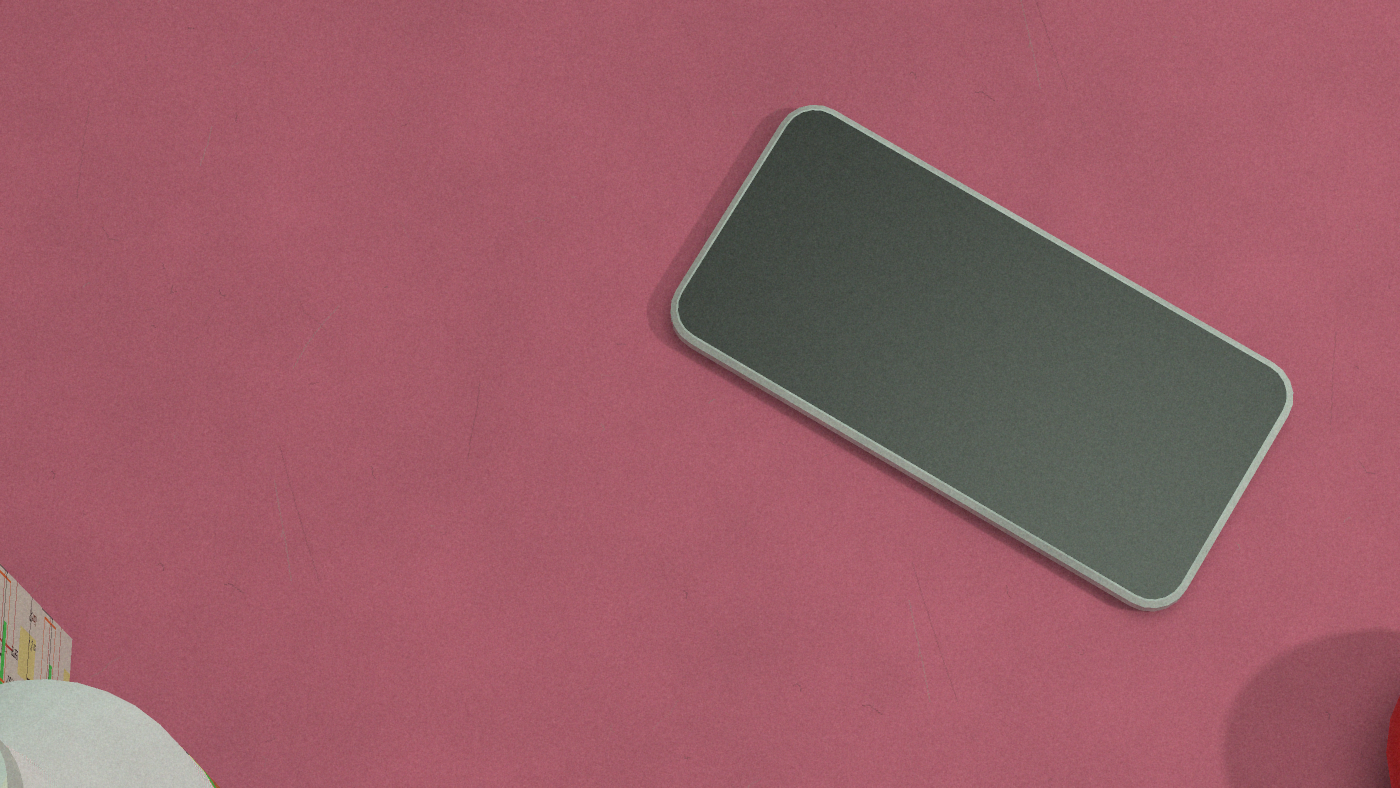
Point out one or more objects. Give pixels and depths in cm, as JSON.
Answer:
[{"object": "phone", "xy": [982, 357], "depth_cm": 101.0}]

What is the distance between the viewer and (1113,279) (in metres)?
1.015

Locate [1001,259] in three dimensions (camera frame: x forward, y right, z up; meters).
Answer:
(1.016, 0.079, 0.035)

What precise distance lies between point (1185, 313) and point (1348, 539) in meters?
0.073

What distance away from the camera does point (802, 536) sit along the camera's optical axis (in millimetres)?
1007

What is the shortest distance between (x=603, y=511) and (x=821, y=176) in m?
0.106

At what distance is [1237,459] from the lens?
1.003 m

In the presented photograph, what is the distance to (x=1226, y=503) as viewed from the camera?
1001 millimetres

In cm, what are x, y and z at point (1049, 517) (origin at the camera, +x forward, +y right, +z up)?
(100.0, 9.0, -3.2)

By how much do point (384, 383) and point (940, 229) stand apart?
0.152m

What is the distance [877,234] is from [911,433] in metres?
0.054

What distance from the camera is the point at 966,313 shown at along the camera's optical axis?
1.013m

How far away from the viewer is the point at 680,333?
101.3 cm

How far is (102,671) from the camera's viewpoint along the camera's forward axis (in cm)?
100.0

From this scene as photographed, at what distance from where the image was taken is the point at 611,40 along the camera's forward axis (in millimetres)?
1039
